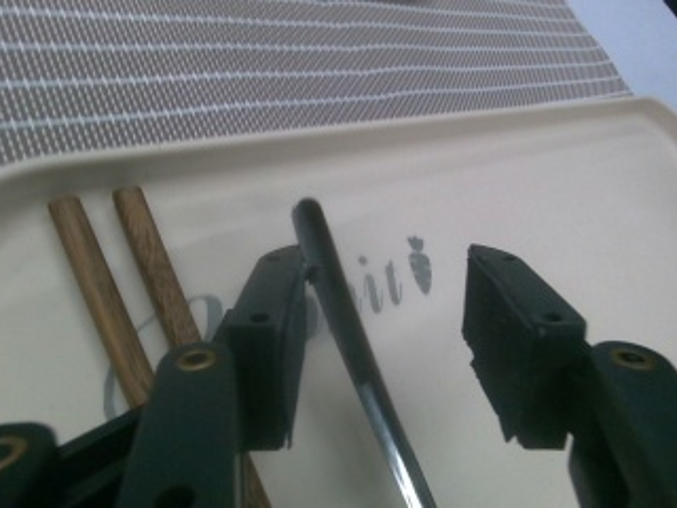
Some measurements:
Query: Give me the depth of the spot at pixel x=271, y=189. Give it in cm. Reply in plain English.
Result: The range from the camera to the spot at pixel x=271, y=189 is 13.8 centimetres.
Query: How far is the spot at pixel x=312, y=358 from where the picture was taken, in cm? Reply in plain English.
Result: The spot at pixel x=312, y=358 is at a depth of 12.0 centimetres.
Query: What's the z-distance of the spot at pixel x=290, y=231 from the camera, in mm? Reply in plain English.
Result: The spot at pixel x=290, y=231 has a depth from the camera of 135 millimetres.
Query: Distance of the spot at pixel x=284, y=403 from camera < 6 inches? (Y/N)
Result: Y
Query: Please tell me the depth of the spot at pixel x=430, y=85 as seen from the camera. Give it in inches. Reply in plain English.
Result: The distance between the lens and the spot at pixel x=430, y=85 is 8.0 inches.
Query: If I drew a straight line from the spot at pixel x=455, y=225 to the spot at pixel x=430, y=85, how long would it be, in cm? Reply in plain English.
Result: Straight-line distance, the spot at pixel x=455, y=225 to the spot at pixel x=430, y=85: 7.4 centimetres.
